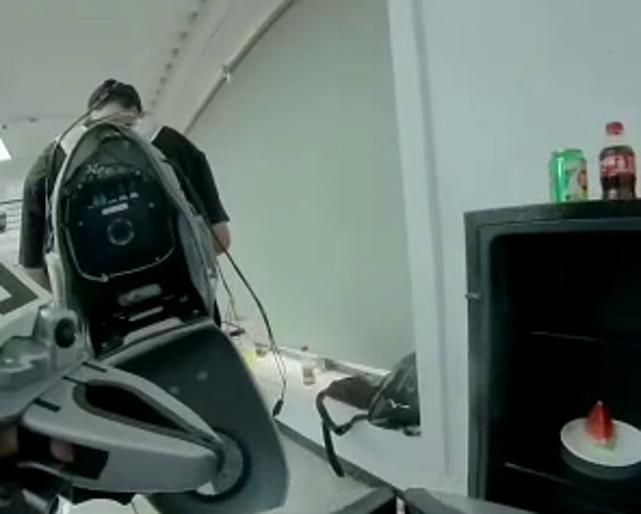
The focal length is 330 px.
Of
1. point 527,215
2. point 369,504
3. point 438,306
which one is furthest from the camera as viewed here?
point 438,306

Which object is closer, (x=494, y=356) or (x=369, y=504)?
(x=369, y=504)

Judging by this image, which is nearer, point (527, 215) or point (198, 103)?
point (527, 215)

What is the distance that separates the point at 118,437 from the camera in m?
0.136

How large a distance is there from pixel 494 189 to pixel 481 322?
45.7 cm

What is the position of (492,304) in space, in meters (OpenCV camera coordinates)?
(0.220, 0.056, 0.379)

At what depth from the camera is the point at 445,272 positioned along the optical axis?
84.9cm

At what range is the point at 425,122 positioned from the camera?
88.4cm

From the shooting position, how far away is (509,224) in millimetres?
362

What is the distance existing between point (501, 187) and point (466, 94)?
0.884 feet

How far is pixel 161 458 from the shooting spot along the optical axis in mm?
139

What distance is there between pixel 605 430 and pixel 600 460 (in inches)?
2.44

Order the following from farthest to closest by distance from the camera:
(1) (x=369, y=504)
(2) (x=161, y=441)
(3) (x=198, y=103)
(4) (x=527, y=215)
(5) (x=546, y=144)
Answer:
(3) (x=198, y=103) → (5) (x=546, y=144) → (4) (x=527, y=215) → (2) (x=161, y=441) → (1) (x=369, y=504)

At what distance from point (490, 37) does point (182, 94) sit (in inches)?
125.95

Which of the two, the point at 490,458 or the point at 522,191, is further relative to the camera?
the point at 522,191

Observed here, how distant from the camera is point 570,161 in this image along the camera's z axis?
18.09 inches

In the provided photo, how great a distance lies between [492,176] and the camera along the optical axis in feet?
2.352

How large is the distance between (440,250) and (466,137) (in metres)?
0.304

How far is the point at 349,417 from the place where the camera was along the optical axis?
1.310m

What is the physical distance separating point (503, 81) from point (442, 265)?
19.38 inches

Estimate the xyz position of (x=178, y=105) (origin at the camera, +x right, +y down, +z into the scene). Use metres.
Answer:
(-1.458, -1.541, 3.327)

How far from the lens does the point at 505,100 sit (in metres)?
0.675

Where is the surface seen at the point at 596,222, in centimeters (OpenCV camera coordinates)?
(29.5, -5.4, 28.2)
